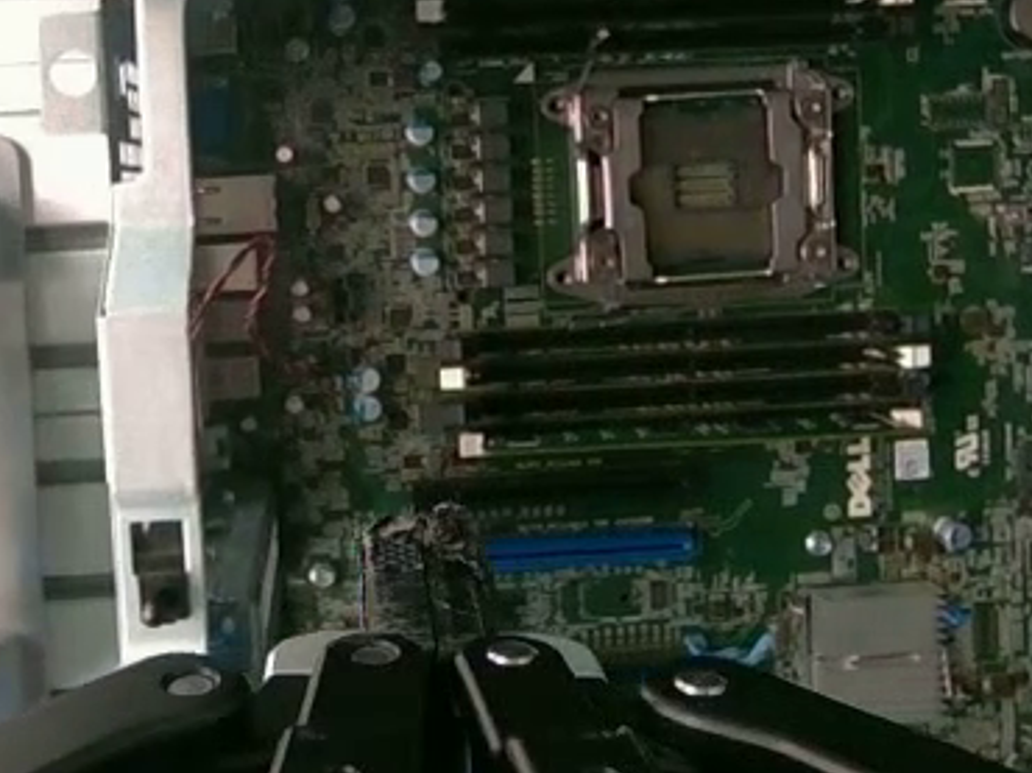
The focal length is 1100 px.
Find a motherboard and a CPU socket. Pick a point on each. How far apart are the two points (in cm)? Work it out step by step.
Motherboard: pixel (656, 269), depth ≈ 35.5 cm
CPU socket: pixel (704, 163), depth ≈ 35.5 cm
Gap in the image plane ≈ 3.8 cm
Depth gap = 35.5 - 35.5 = 0.0 cm
Total distance = sqrt(gap in the image plane^2 + depth gap^2) = sqrt(3.8^2 + 0.0^2) = 3.8 cm
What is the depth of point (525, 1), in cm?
35.1
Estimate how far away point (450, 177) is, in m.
0.354
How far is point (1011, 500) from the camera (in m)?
0.365
